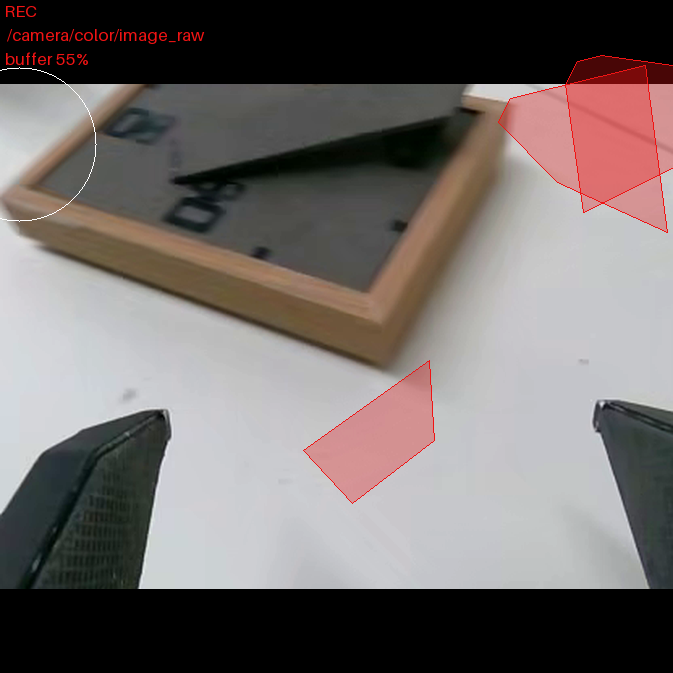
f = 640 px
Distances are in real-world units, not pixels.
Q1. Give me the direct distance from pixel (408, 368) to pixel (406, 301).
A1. Straight line: 0.020 m.

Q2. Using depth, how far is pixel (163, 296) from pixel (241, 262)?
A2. That's roughly 0.043 m.

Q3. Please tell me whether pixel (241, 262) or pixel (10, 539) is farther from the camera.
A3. Pixel (241, 262) is the farther one.

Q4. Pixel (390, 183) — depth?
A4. Estimated at 0.214 m.

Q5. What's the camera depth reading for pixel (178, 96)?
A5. Depth: 0.273 m.

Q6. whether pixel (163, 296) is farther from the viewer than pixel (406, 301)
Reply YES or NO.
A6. YES

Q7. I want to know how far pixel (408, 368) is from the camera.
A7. Looks like 0.192 m.

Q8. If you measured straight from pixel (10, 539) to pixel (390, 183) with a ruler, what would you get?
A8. I'd say 0.176 m.

